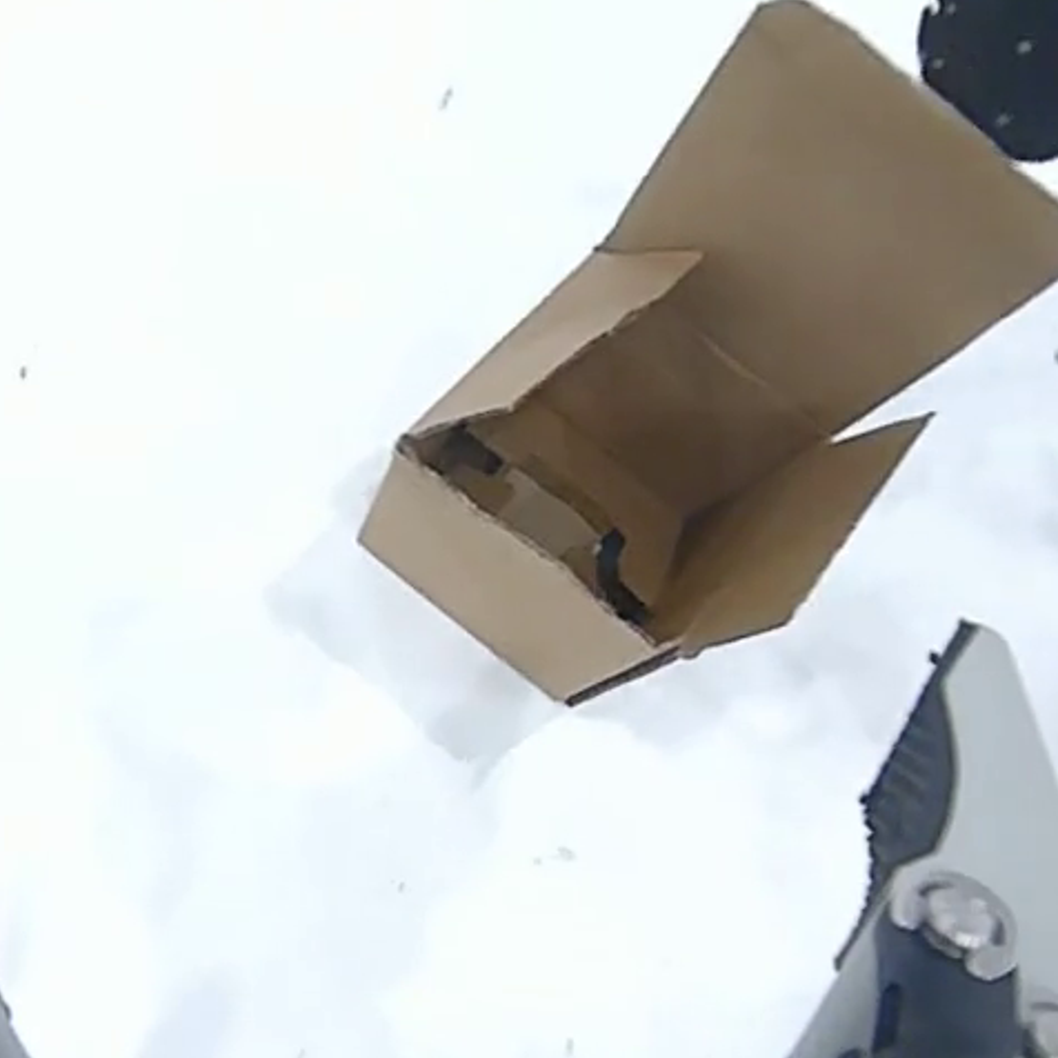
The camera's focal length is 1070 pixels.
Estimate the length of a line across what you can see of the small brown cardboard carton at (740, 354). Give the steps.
True size ≈ 17.7 cm
Edge pixels: (494, 650), (946, 107)
Size in the image = √((946 - 494)² + (650 - 107)²) = 707 px
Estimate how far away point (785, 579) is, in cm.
25.8
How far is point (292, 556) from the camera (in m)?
0.33
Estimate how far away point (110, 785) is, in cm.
30.0
